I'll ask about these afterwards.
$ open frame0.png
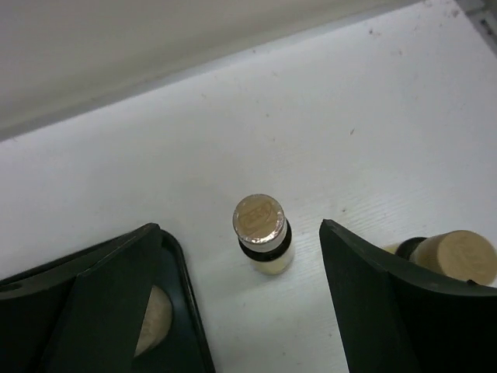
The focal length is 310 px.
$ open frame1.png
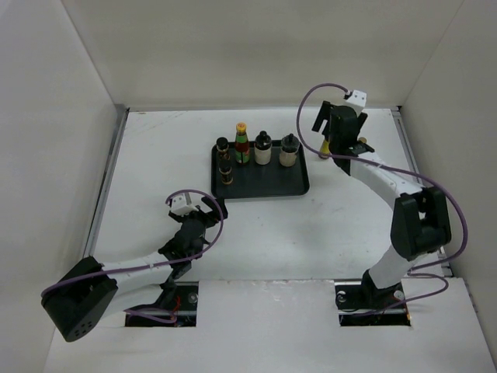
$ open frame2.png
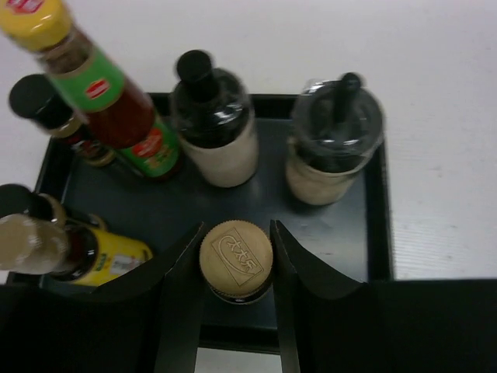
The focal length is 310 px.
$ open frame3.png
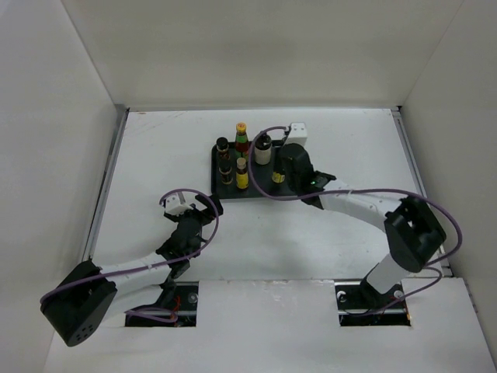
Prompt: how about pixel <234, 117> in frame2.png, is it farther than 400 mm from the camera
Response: no

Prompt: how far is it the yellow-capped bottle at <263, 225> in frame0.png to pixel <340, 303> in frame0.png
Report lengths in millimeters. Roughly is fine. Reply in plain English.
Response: I get 57 mm.

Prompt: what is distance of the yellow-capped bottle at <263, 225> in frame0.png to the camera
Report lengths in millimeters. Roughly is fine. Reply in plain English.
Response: 160 mm, roughly.

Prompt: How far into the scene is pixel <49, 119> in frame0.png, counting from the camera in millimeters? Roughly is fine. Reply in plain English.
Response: Roughly 390 mm.

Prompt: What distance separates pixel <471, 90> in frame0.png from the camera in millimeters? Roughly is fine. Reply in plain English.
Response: Roughly 336 mm from the viewpoint.

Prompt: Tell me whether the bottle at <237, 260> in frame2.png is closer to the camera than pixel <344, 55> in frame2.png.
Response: yes

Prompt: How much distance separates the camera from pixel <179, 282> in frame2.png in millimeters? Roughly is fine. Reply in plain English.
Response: I'd estimate 90 mm.

